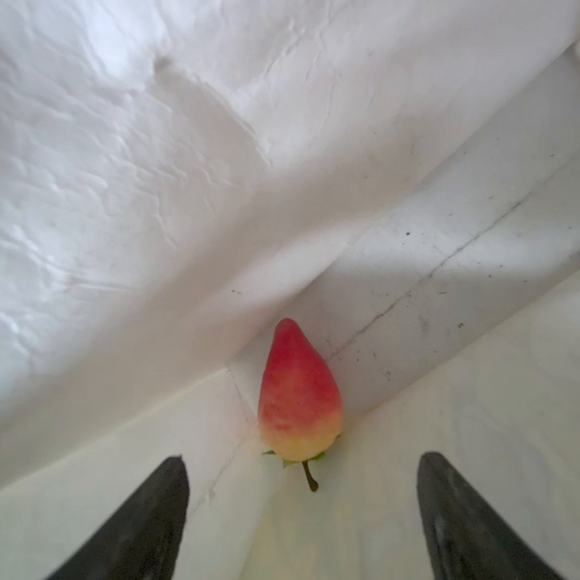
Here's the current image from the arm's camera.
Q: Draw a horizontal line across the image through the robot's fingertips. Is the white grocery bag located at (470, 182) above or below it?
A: above
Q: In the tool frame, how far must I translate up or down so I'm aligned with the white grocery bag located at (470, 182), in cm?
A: 5.3 up
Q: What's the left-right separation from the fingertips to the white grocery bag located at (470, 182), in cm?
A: 10.0 right
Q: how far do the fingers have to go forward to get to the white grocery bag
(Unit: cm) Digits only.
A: 13.3
